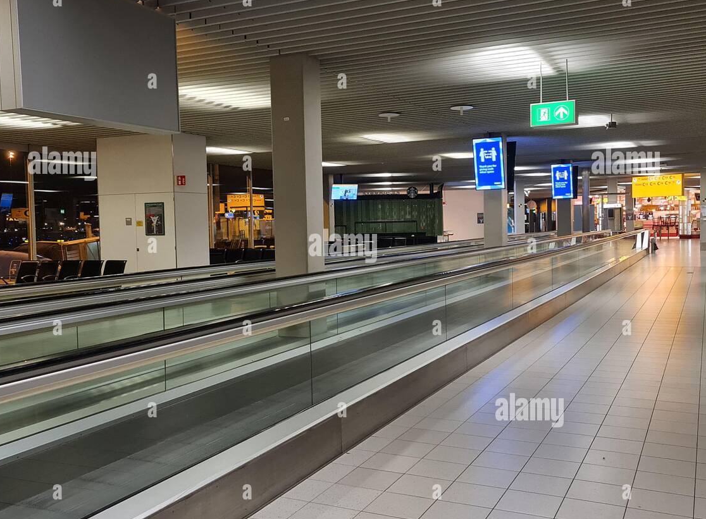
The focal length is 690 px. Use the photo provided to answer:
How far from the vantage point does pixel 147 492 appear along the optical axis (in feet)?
10.0

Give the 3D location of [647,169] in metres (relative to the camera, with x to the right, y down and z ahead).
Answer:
(11.45, -3.49, 27.26)

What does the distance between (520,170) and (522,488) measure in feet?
81.5

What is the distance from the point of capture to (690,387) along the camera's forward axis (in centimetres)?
615

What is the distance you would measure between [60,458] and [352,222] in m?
32.8

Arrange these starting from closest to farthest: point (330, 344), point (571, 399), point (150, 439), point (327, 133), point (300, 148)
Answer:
point (150, 439) → point (330, 344) → point (571, 399) → point (300, 148) → point (327, 133)

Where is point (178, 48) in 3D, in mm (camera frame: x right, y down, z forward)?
(-1992, -2397, 7928)

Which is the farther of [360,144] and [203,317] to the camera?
[360,144]

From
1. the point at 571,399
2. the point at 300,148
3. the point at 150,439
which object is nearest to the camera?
the point at 150,439

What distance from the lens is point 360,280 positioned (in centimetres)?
950

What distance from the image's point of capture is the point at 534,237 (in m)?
24.9

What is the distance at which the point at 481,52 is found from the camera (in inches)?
330

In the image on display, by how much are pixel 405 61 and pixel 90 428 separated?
691cm

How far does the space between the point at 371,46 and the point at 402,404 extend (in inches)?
173

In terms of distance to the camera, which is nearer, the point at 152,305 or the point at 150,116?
the point at 152,305

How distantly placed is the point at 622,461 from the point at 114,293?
484cm

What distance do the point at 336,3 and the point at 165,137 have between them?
859 centimetres

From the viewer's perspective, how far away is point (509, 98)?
11.5m

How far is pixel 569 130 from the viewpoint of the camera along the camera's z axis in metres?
15.8

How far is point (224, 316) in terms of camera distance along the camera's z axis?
6846 millimetres

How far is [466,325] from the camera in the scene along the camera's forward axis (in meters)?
7.58

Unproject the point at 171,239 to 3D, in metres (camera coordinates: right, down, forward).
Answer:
(-3.71, -0.41, 14.18)

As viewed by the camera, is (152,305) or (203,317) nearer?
(152,305)
